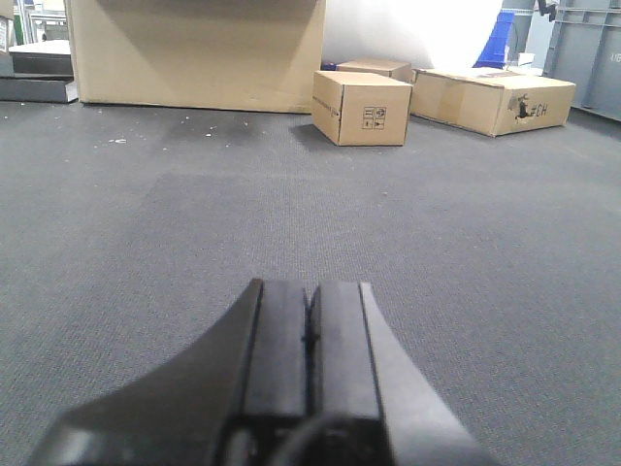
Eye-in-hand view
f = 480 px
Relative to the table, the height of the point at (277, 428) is 14.6 cm.
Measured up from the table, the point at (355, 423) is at 14.9 cm.
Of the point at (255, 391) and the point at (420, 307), the point at (255, 391) is higher.
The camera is 20.7 cm above the table.
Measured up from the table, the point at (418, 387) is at 14.9 cm.
